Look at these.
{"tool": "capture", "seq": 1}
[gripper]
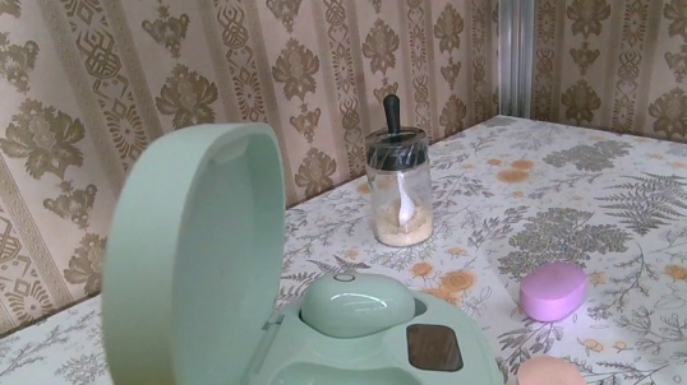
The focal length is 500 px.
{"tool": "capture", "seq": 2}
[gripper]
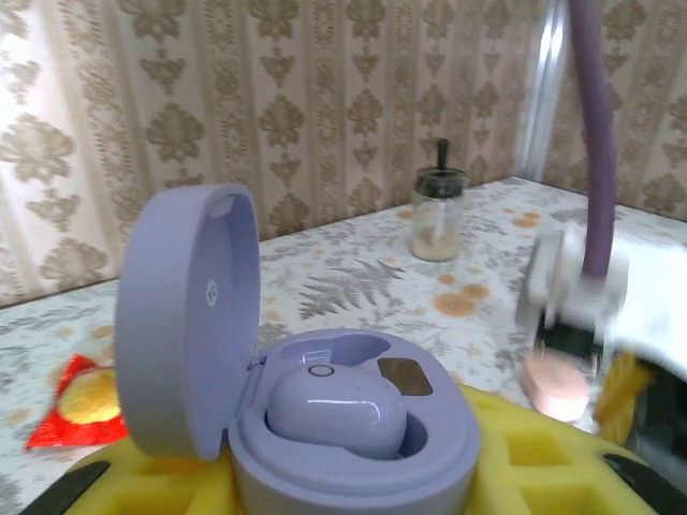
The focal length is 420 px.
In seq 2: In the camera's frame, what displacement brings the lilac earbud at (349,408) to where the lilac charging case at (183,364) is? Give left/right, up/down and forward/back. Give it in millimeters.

left: 19, then up: 9, then back: 11

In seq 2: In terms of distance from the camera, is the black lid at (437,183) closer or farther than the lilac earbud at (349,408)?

farther

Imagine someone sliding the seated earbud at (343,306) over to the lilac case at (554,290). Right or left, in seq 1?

right

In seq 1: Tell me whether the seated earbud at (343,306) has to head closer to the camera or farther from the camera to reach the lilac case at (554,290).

farther

